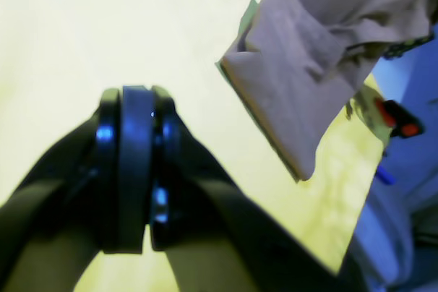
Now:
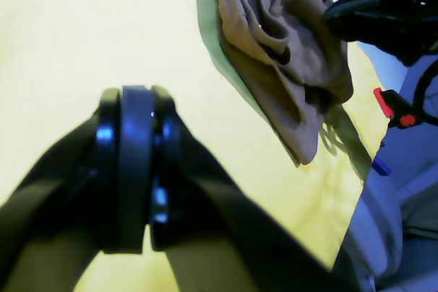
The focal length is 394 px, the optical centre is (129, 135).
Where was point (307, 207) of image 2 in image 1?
[309, 221]
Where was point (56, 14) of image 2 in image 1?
[57, 49]
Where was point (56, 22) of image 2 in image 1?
[58, 57]
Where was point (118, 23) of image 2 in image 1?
[117, 53]
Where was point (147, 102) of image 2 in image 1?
on the gripper
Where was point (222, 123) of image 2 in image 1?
[220, 144]
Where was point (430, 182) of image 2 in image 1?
out of view
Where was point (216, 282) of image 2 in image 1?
on the gripper
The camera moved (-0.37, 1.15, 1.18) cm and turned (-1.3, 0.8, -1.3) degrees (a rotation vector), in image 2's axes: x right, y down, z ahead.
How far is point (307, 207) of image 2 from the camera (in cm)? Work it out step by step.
In image 1: (309, 221)
Lens distortion: small
With the camera's turn undone = (309, 221) rotated by (1.3, -0.8, 1.3) degrees = (300, 215)
Parallax in y = 215 - 207 = 8 px, too small to triangulate
Estimated depth: about 38.9 cm
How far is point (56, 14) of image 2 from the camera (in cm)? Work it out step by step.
In image 1: (57, 49)
Lens distortion: small
With the camera's turn undone = (57, 49) rotated by (1.3, -0.8, 1.3) degrees = (53, 38)
Parallax in y = 38 - 14 = 24 px
Pixels from centre = 38 - 135 = -97 px
Depth = (focal length * move down - pixels from centre * move ahead) / parallax = (394 * 1.15 - (-97) * 1.18) / 24 = (453.1 - (-114.46)) / 24 = 567.56 / 24 = 23.6 cm
